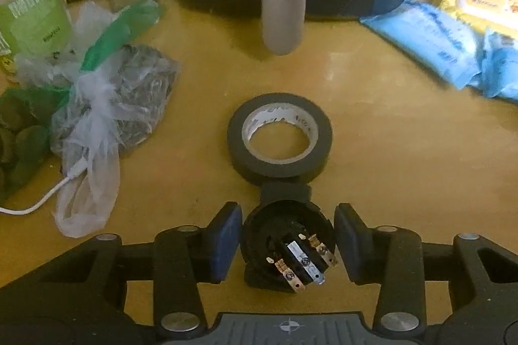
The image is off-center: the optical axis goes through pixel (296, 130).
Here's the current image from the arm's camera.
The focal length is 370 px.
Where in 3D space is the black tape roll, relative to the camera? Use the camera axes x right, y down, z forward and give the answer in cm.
(-1.5, -1.4, 26.8)
